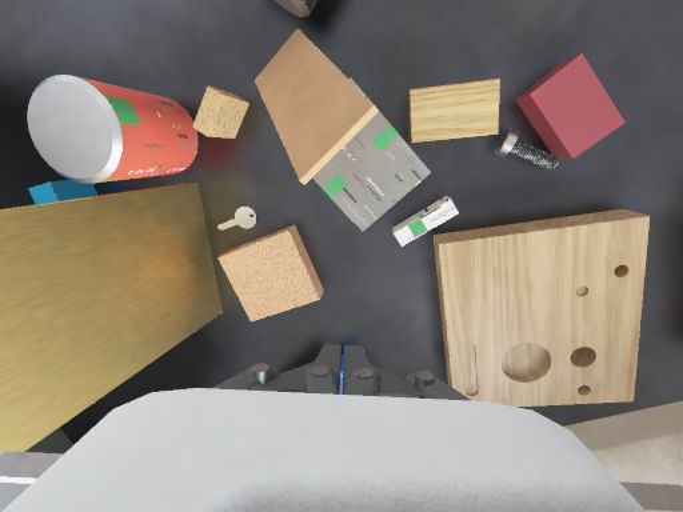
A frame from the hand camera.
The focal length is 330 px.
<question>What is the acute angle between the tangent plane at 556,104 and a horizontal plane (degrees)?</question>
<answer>0°</answer>
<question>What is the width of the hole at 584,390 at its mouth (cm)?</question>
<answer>1.2 cm</answer>
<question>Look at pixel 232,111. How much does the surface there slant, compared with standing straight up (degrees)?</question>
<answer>0°</answer>
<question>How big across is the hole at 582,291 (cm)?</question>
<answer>1.1 cm</answer>
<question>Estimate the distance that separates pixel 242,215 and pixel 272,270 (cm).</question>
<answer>6.8 cm</answer>
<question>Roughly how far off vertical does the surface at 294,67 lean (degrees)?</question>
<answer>39°</answer>
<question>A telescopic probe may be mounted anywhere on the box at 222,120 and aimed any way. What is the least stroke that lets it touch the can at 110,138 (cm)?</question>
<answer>2.4 cm</answer>
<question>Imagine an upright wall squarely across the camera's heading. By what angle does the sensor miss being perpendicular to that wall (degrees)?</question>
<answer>19°</answer>
